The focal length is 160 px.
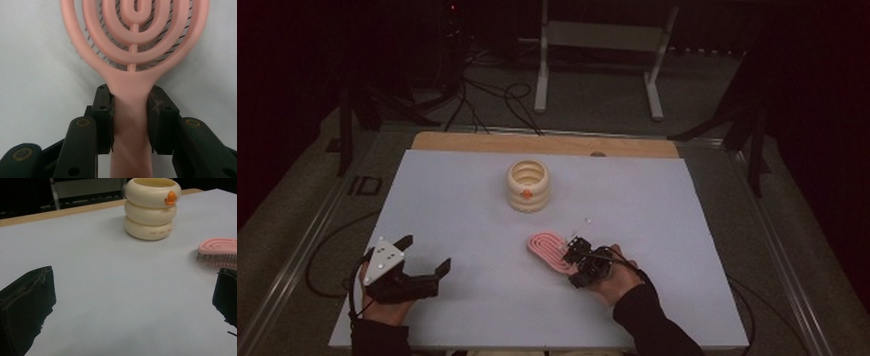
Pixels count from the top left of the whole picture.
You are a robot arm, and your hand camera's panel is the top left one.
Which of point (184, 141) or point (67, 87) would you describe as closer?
point (184, 141)

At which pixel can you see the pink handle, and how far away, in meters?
(131, 111), 0.083 meters

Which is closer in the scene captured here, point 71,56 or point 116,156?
point 116,156

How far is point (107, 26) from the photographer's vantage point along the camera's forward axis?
0.077 metres

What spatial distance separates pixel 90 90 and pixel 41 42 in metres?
0.047

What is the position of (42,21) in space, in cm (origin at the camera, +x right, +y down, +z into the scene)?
(-5.2, -4.7, 10.8)

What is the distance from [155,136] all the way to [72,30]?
6.1 cm

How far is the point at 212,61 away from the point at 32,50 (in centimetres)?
12.3

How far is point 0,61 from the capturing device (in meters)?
0.109

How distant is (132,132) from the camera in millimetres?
83

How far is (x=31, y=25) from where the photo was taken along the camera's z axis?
10.8 centimetres

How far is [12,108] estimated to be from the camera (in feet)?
0.363

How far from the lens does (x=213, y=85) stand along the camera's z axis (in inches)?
4.41

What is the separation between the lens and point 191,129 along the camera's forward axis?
0.066m

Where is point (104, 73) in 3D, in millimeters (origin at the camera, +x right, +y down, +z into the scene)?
(-7, -8, 80)

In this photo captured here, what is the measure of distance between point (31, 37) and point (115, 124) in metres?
0.083

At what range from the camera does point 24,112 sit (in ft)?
0.364
